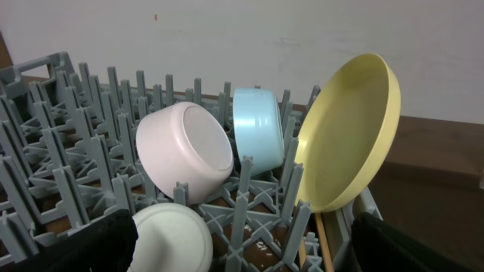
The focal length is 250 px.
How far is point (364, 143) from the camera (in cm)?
23.8
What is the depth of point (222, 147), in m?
0.287
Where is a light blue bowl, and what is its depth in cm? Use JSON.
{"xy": [258, 127], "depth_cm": 27.9}
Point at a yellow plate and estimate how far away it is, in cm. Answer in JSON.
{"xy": [349, 128], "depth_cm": 28.1}
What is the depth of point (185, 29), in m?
0.538
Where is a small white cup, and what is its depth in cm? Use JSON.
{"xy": [184, 148], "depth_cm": 23.4}
